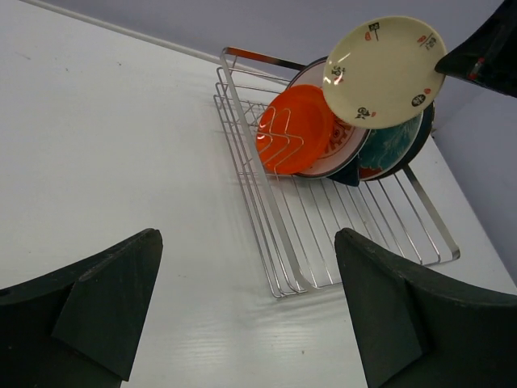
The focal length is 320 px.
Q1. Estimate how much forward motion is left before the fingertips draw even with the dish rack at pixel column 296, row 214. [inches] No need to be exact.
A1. 9in

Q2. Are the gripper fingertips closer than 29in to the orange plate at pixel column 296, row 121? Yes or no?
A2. Yes

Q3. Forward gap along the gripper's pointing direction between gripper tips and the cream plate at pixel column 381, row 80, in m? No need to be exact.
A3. 0.30m

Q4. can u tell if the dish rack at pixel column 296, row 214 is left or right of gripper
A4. Right

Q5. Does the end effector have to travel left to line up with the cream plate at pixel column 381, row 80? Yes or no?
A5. No

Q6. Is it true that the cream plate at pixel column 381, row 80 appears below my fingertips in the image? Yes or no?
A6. No

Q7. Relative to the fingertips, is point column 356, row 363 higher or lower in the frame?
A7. Lower

